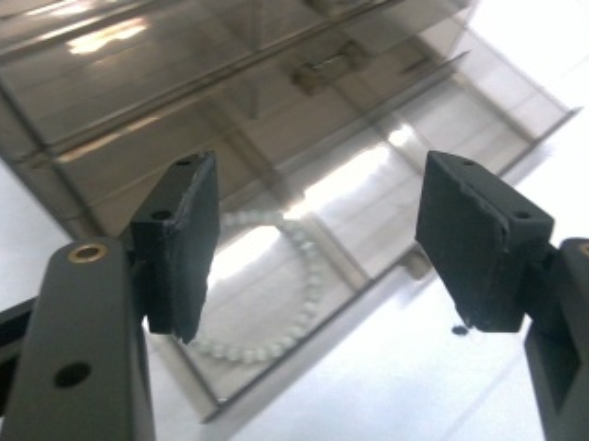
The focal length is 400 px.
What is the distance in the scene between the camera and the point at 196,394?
0.148 metres

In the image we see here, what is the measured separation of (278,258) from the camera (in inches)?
6.98

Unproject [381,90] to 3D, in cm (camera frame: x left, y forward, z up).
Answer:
(-4.8, 21.9, 7.1)

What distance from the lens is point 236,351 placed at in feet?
0.514

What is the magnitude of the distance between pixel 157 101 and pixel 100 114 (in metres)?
0.017

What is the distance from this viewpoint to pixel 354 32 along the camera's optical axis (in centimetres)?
16.3

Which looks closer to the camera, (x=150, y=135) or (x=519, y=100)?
(x=150, y=135)

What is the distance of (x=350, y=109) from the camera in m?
0.211

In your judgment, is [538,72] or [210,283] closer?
[210,283]

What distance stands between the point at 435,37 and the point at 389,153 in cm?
8.4

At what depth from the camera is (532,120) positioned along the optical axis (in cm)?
23.7

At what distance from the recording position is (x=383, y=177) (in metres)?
0.205

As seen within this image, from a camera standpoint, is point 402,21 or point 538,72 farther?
point 538,72

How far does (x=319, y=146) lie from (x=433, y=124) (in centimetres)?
7.0

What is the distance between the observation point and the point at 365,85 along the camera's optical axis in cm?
20.3

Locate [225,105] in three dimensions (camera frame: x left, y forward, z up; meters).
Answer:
(0.025, 0.144, 0.042)

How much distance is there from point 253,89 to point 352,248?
8.3 cm
